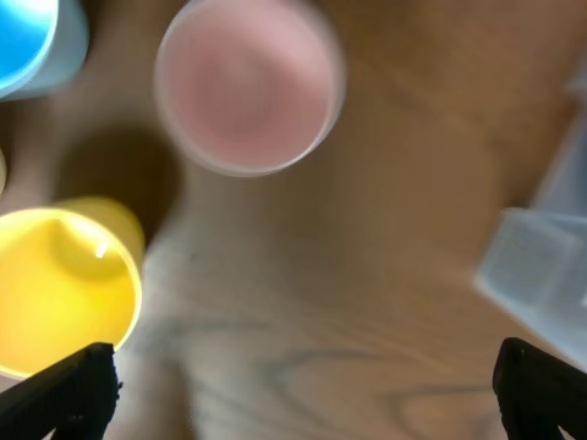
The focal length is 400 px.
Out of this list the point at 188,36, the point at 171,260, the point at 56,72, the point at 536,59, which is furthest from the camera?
the point at 536,59

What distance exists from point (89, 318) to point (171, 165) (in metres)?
0.102

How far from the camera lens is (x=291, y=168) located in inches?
10.63

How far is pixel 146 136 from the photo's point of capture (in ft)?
0.807

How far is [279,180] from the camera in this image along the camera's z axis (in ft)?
0.886

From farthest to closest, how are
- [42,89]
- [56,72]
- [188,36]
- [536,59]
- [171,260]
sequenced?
[536,59] → [171,260] → [42,89] → [56,72] → [188,36]

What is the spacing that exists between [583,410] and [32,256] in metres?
0.255

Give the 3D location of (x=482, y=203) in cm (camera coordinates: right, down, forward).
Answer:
(14.8, -1.3, 30.7)

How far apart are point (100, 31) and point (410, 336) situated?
30.4 cm

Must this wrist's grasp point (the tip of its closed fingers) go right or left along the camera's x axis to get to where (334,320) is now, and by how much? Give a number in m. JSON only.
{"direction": "right", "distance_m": 0.031}

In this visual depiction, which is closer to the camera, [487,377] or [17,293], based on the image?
[17,293]

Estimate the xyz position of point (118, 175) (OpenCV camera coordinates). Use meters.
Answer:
(-0.109, -0.028, 0.247)

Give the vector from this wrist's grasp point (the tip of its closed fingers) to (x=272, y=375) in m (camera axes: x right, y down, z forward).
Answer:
(-0.016, 0.085, 0.206)

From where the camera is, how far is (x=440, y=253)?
30.9cm

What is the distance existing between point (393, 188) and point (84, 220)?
0.200 metres

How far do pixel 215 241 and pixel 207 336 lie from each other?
7.1 centimetres

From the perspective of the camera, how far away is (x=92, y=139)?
0.788 ft

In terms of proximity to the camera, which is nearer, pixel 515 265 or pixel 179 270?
pixel 179 270

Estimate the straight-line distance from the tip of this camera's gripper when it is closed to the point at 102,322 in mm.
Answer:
165

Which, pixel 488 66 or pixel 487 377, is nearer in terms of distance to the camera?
pixel 488 66

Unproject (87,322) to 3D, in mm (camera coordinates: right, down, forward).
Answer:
(-115, 57, 221)

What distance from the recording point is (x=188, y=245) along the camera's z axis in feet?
0.874

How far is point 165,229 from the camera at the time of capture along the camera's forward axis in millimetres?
261

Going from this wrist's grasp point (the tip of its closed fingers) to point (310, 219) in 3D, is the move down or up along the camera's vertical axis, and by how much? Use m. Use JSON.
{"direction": "up", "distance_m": 0.034}

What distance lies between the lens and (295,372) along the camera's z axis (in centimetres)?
30.4

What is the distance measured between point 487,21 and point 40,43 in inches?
11.27

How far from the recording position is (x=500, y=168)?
0.997ft
